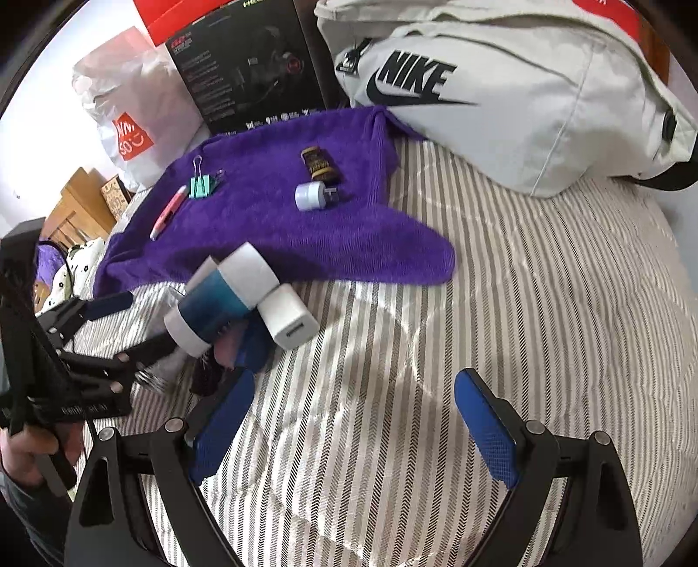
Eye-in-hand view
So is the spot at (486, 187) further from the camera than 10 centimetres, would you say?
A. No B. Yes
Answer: B.
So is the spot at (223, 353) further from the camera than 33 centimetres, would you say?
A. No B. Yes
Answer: A.
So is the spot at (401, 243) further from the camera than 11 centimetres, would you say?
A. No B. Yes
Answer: B.
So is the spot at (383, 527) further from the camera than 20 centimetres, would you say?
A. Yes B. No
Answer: B.
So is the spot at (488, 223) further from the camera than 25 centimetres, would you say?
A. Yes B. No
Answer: B.
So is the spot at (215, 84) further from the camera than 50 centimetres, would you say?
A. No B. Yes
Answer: A.
